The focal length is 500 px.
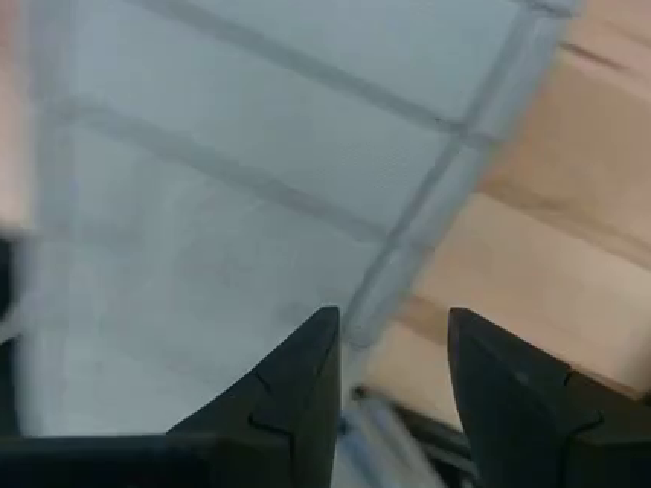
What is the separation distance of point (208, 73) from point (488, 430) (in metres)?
0.123

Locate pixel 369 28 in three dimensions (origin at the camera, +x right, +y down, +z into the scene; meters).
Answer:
(0.012, -0.058, 0.133)

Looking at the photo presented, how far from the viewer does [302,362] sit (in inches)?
3.01

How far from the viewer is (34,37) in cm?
15.8

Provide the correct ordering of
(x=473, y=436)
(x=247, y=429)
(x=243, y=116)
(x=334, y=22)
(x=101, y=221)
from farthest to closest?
(x=101, y=221), (x=243, y=116), (x=334, y=22), (x=473, y=436), (x=247, y=429)

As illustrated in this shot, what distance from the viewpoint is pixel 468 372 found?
9.0cm

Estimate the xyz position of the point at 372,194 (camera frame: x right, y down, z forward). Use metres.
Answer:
(0.015, -0.016, 0.157)

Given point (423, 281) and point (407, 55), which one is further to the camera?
point (423, 281)

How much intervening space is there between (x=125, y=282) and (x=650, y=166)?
0.611 feet

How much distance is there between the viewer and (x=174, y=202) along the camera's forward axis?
6.91 inches

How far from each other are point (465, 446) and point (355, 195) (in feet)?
0.396

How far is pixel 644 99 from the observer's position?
129mm

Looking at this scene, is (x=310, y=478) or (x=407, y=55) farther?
(x=407, y=55)

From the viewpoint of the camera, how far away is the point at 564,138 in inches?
5.48

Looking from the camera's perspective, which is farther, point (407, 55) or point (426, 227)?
point (426, 227)

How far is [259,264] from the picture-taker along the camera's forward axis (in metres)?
0.180

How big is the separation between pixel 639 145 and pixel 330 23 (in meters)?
0.094

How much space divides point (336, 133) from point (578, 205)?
7.8cm

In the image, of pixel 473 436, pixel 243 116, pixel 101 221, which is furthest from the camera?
pixel 101 221

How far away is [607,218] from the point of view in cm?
14.7

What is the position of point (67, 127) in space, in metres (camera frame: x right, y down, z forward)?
(-0.085, -0.039, 0.170)

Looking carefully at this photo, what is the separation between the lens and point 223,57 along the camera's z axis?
0.146m

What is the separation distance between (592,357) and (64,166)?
19.9 cm
